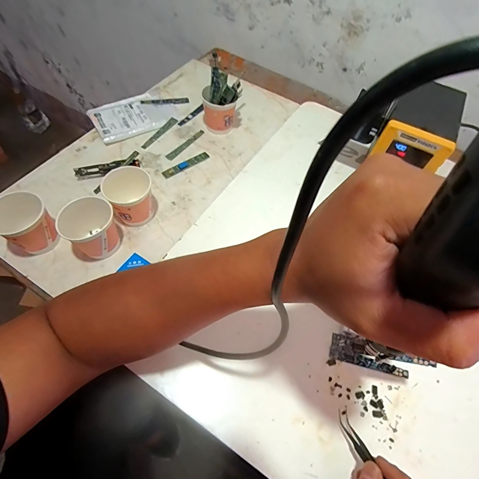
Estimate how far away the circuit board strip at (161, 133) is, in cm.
58.0
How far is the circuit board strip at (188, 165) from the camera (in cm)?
54.0
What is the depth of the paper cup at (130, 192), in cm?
44.5
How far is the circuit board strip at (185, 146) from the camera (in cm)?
57.1
